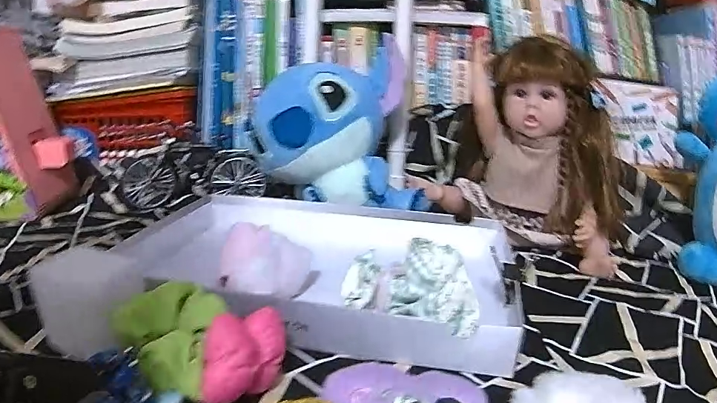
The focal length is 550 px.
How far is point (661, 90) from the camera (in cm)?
51.1
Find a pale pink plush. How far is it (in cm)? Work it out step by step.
Location: (264, 255)
Edges: (219, 255), (312, 266)
Size in the image = sqrt((312 - 219)^2 + (266 - 255)^2) = 94 px
Actual size ≈ 6.7 cm
Distance from the camera = focal length * actual size / size in the image = 550 * 6.7 / 94 = 39.2 cm
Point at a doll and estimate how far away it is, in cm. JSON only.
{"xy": [538, 152], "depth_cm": 49.8}
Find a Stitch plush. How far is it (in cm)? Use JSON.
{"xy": [323, 130], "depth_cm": 52.2}
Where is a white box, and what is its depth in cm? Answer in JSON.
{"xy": [405, 341], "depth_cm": 31.9}
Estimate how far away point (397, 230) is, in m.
0.51
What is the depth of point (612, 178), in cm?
45.3
